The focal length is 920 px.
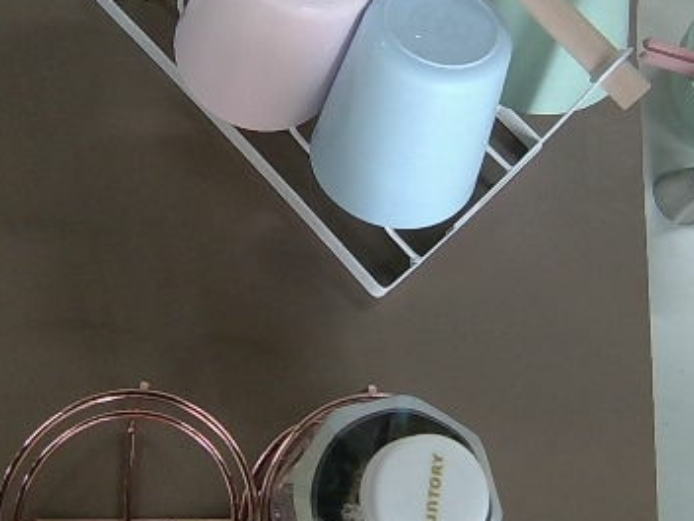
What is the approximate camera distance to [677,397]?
1.991 ft

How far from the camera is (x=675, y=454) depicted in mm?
595

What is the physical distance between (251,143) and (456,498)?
0.267 metres

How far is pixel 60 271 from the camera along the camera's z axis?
44.1 cm

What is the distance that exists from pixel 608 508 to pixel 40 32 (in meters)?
0.380

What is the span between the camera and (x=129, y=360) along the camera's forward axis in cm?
43.6

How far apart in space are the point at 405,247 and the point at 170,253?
4.71 inches

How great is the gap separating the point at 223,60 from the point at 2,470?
0.208 m

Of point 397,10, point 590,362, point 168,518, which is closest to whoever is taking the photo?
point 397,10

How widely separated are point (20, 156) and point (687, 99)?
433mm

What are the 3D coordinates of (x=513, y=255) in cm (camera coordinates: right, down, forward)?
(9.0, -0.3, 49.8)

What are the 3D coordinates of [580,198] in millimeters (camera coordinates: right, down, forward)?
(131, -35, 517)

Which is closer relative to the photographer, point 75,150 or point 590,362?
point 75,150

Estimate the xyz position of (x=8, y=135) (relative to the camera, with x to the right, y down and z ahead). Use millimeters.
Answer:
(-170, -63, 454)

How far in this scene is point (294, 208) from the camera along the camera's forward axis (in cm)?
47.6

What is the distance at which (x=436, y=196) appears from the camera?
38.0 cm

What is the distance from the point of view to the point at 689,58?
1.987 feet

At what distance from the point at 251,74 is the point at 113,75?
13.9cm

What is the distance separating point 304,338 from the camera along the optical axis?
0.459 m

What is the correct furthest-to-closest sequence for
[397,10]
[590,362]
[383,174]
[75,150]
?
[590,362] > [75,150] > [383,174] > [397,10]

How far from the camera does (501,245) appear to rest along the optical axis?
0.498 meters

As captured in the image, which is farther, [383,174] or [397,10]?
[383,174]

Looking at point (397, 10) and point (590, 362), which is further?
point (590, 362)
